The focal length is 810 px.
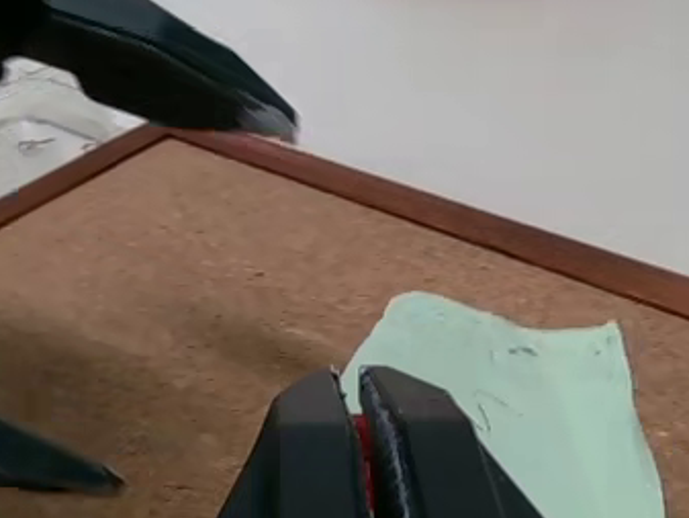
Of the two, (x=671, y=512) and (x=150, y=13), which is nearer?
(x=150, y=13)

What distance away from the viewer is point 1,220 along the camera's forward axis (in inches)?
11.92

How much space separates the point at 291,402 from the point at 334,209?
22.0 centimetres

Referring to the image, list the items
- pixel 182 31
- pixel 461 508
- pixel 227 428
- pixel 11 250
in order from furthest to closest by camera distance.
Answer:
pixel 11 250 > pixel 227 428 > pixel 182 31 > pixel 461 508

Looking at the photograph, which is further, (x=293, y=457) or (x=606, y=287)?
(x=606, y=287)

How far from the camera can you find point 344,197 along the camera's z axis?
1.000 ft

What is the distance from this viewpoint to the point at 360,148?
1.174 feet

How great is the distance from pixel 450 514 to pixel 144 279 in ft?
0.709

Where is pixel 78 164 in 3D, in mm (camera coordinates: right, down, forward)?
(-114, -40, 336)

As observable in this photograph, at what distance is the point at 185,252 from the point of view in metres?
0.280

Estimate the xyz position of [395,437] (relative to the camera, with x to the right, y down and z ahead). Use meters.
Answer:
(0.005, 0.017, 0.076)

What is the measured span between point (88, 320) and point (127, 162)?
10.9 centimetres

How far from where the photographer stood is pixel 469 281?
259mm

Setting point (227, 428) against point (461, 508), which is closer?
point (461, 508)

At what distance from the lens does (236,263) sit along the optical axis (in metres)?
0.272

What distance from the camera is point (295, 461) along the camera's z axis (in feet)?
0.231

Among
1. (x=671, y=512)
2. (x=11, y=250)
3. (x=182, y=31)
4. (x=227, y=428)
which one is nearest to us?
(x=182, y=31)

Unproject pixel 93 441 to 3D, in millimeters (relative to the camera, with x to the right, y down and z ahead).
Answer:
(-68, 49, 207)

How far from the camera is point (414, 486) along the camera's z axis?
0.229 feet

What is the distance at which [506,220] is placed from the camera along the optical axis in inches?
11.16

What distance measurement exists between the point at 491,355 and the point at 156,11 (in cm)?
9.3

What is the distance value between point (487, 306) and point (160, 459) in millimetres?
109

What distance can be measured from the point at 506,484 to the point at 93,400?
0.565 ft
